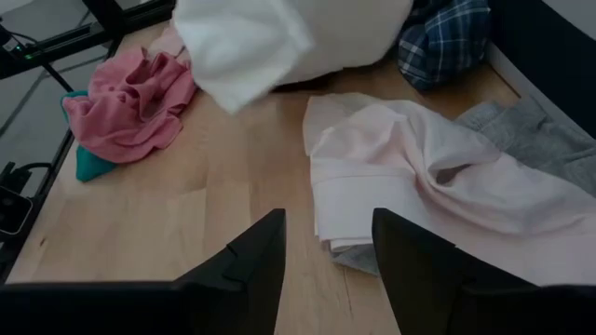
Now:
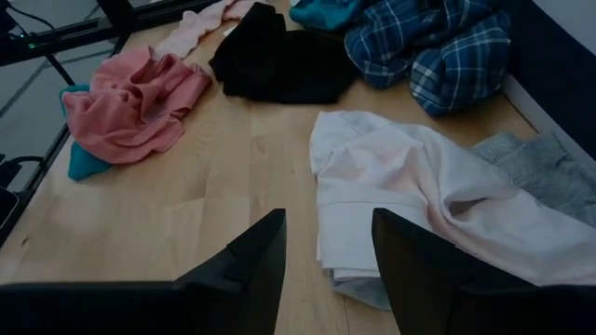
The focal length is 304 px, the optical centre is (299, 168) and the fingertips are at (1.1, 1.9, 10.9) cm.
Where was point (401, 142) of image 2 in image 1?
[387, 118]
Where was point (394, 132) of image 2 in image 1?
[380, 109]
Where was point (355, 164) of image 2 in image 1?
[344, 142]
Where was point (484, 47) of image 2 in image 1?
[465, 18]
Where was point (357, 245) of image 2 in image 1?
[351, 215]
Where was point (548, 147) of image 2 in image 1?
[528, 111]
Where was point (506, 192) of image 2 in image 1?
[488, 156]
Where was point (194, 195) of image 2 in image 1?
[196, 187]
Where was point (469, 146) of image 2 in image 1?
[455, 116]
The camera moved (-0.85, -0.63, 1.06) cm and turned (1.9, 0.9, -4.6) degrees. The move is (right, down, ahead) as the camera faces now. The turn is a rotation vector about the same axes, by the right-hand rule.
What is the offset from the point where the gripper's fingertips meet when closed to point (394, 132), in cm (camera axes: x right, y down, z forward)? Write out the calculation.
In image 1: (380, 109)
Lens distortion: small
With the camera's turn undone = (380, 109) rotated by (-1.9, -0.9, 4.6) degrees = (378, 126)
Disparity in x = 378 - 394 = -16 px
Pixels from centre = 378 - 299 = 79 px
Depth = (focal length × move right - pixels from centre × move ahead) / disparity = (304 × (-0.85) - 79 × 1.06) / (-16) = (-258.4 - 83.74) / (-16) = -342.14 / (-16) = 21.4 cm
Right of the camera = (x - centre x) × depth / focal length = (394 - 299) × 21.4 / 304 = 6.7 cm
Down from the camera = (y - centre y) × depth / focal length = (132 - 168) × 21.4 / 304 = -2.5 cm
Offset = (right, down, depth) - fingertips = (6.7, -2.5, 21.4) - (1.1, 1.9, 10.9) = (5.6, -4.4, 10.5) cm
Between the fingers? no
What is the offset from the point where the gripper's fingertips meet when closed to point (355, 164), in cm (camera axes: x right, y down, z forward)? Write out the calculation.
In image 1: (344, 142)
Lens distortion: small
With the camera's turn undone = (344, 142) rotated by (-1.9, -0.9, 4.6) degrees = (341, 156)
Disparity in x = 341 - 355 = -14 px
Pixels from centre = 341 - 299 = 42 px
Depth = (focal length × move right - pixels from centre × move ahead) / disparity = (304 × (-0.85) - 42 × 1.06) / (-14) = (-258.4 - 44.52) / (-14) = -302.92 / (-14) = 21.6 cm
Right of the camera = (x - centre x) × depth / focal length = (355 - 299) × 21.6 / 304 = 4.0 cm
Down from the camera = (y - centre y) × depth / focal length = (164 - 168) × 21.6 / 304 = -0.3 cm
Offset = (right, down, depth) - fingertips = (4.0, -0.3, 21.6) - (1.1, 1.9, 10.9) = (2.9, -2.2, 10.7) cm
Between the fingers? no
